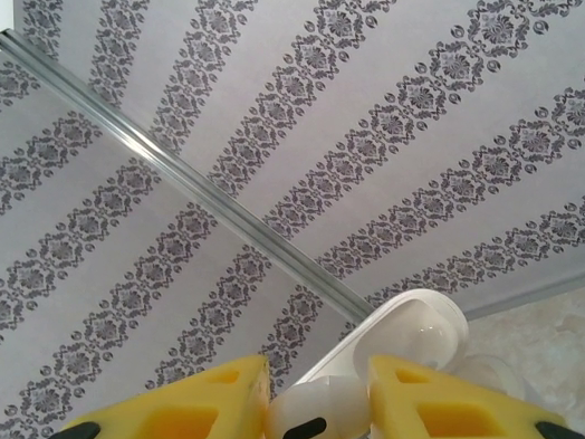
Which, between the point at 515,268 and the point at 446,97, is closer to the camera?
the point at 446,97

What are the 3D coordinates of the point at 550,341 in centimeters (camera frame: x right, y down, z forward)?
(34.4, 16.2, 56.5)

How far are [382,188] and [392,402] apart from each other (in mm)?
624

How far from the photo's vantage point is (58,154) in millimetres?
783

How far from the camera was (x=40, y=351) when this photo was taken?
0.660 metres

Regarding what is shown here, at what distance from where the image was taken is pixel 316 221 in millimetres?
809

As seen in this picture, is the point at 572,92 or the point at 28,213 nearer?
the point at 572,92

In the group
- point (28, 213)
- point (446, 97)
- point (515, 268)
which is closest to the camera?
point (446, 97)

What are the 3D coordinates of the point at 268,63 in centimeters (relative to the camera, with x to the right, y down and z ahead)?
(-3.3, -21.8, 61.1)

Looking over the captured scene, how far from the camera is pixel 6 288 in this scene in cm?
67.0

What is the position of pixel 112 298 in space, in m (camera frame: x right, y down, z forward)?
(-0.292, 0.129, 0.731)

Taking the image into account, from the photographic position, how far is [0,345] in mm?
641

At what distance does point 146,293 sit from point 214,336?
139mm

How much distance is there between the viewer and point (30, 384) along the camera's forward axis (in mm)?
639

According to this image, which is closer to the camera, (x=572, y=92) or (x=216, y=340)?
(x=572, y=92)

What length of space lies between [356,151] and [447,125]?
5.67 inches

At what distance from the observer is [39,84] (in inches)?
32.14

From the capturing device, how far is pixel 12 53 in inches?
31.82

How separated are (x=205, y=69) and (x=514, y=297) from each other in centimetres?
60.3

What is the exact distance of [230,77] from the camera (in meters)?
0.663

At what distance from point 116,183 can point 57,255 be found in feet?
0.532

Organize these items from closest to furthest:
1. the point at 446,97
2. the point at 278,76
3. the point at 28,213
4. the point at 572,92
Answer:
the point at 572,92 < the point at 446,97 < the point at 278,76 < the point at 28,213

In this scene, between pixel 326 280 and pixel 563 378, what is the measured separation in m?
0.478
